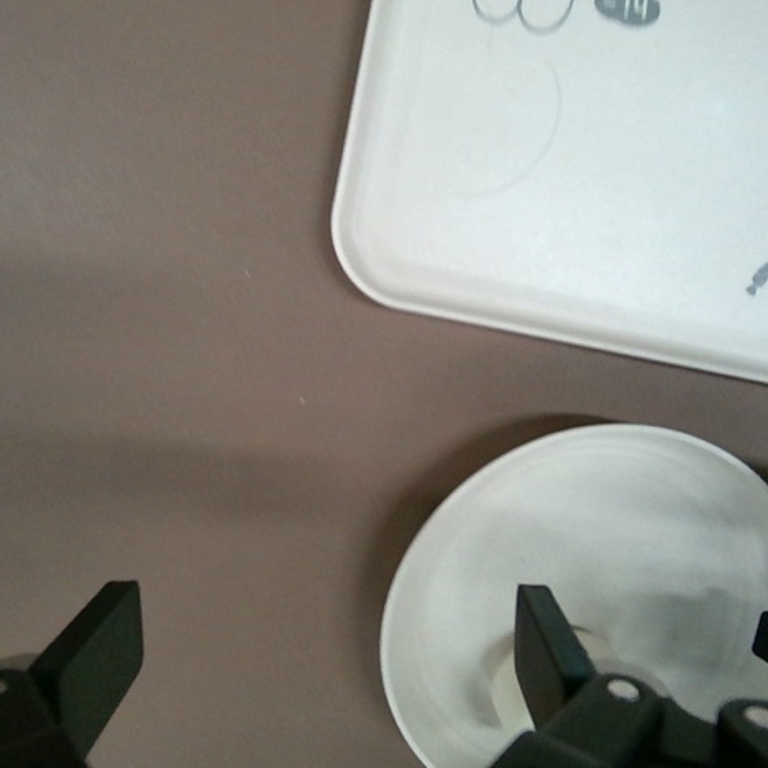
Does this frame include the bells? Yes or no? no
Still short of the plate seen at (611, 532) after the jaws advance 85 mm straight ahead? Yes or no? yes
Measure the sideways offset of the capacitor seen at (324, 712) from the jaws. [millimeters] I can't see the capacitor here.
